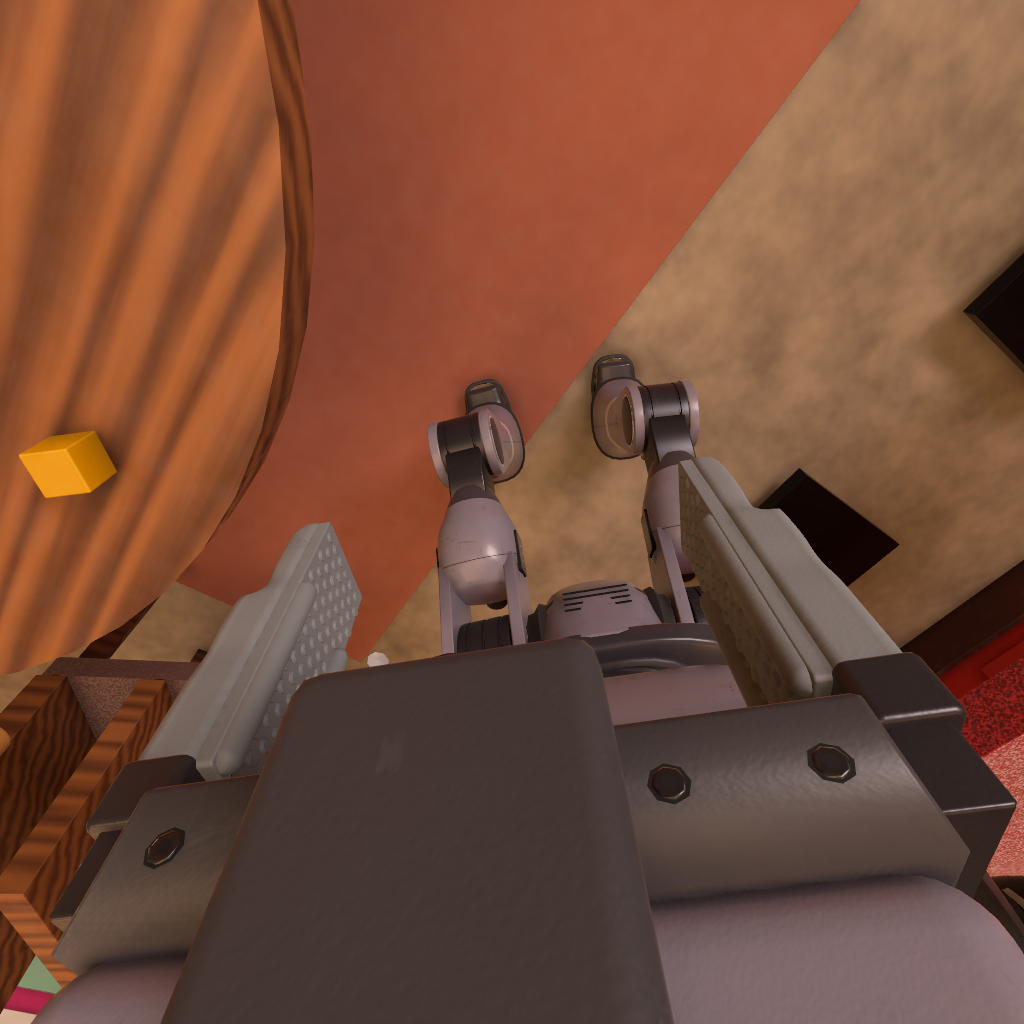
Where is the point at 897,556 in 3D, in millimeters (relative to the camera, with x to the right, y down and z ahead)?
(1086, 125, 1576)

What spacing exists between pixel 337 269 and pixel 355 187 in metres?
0.158

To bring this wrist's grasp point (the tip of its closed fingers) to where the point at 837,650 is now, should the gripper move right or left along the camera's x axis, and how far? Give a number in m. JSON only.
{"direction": "right", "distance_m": 0.050}

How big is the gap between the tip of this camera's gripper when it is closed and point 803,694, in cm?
8.8

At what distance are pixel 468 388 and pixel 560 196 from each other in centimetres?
42.9

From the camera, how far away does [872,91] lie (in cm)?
102.8

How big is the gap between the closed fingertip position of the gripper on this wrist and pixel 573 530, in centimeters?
136.4

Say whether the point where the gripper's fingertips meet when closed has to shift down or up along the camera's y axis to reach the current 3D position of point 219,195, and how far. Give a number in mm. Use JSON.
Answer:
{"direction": "up", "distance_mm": 244}

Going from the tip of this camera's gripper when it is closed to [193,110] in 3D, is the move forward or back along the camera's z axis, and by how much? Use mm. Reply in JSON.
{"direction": "forward", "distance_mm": 236}

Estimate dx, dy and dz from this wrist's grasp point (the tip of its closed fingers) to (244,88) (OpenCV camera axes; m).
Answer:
(-0.185, -0.300, 0.230)

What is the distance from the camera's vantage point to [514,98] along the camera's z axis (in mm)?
1018

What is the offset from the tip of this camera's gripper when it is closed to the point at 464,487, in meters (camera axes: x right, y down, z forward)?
(-0.070, -0.042, 0.670)

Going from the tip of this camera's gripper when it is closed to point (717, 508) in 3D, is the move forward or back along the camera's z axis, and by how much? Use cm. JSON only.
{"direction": "back", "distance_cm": 3.3}

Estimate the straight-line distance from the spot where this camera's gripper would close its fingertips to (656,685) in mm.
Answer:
321

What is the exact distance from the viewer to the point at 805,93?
1.028 metres

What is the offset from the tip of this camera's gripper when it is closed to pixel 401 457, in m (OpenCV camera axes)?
(-0.272, -0.141, 1.224)

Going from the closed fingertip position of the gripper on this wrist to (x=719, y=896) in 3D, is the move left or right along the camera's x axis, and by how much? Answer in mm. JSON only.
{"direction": "right", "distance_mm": 21}

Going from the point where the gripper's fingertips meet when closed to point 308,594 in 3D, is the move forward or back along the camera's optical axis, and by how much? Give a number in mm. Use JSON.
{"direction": "back", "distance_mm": 29}

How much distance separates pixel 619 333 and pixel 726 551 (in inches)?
47.97

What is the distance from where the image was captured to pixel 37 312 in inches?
18.18
